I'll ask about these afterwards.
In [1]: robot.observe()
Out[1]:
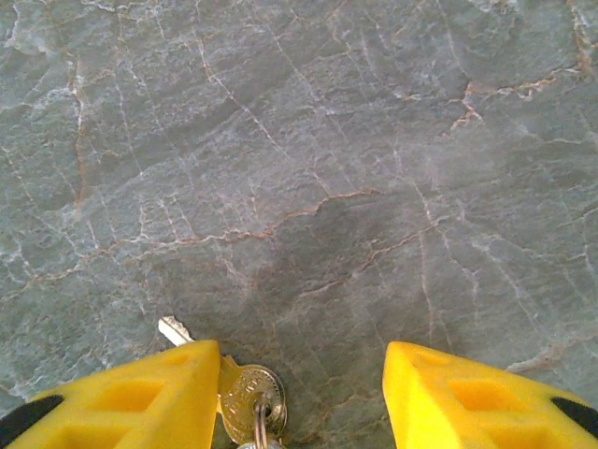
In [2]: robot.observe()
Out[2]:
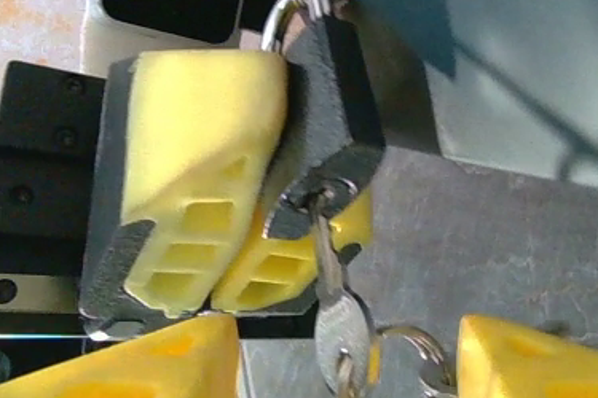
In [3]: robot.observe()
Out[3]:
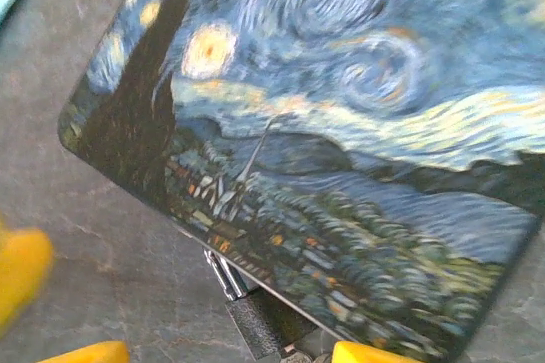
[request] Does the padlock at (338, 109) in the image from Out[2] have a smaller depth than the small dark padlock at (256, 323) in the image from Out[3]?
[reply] yes
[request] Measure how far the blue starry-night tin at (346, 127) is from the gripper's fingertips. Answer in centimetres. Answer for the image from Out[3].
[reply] around 7.1 centimetres
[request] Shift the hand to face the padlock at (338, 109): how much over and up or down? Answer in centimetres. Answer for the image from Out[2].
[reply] 0.2 centimetres to the left / 3.1 centimetres up
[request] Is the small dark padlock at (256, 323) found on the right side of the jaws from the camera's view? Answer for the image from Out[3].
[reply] yes
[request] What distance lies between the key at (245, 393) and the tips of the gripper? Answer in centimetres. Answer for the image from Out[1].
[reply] around 1.8 centimetres
